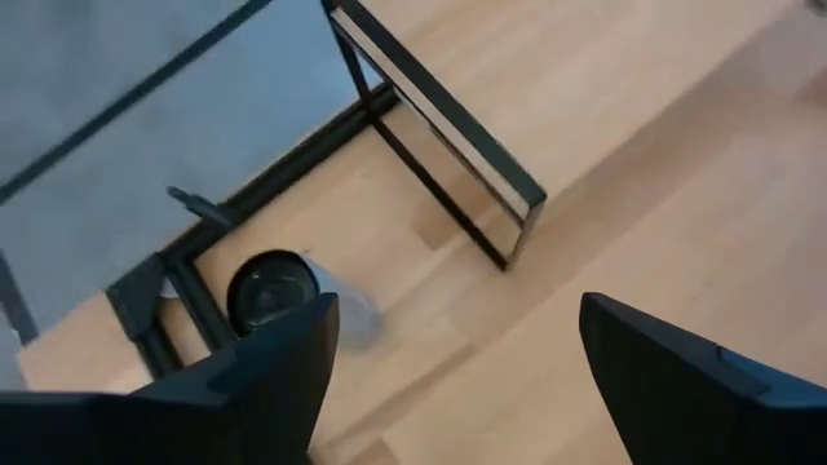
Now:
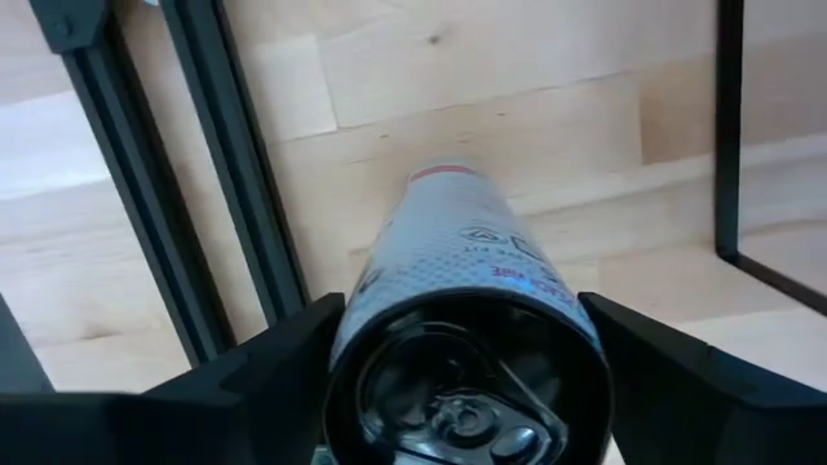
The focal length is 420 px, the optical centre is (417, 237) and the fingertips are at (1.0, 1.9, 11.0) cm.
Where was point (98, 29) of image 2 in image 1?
[151, 322]
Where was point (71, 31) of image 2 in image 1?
[139, 327]
